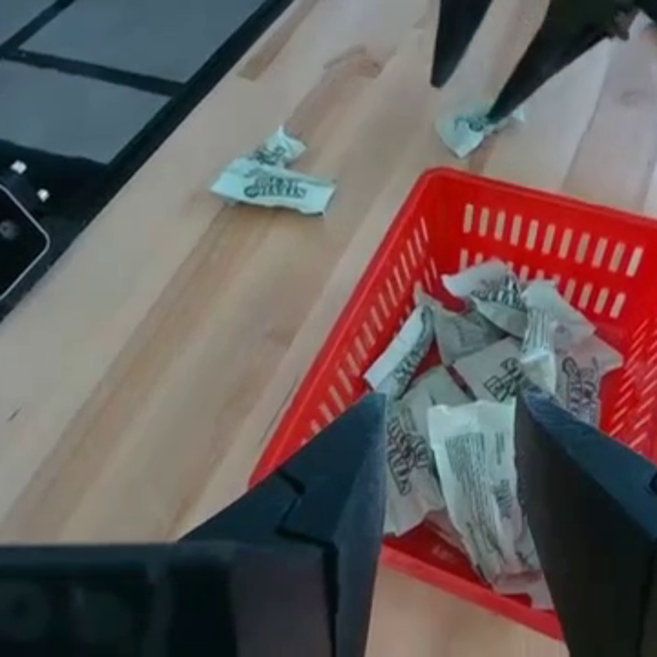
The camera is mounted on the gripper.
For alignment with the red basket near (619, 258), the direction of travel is right.
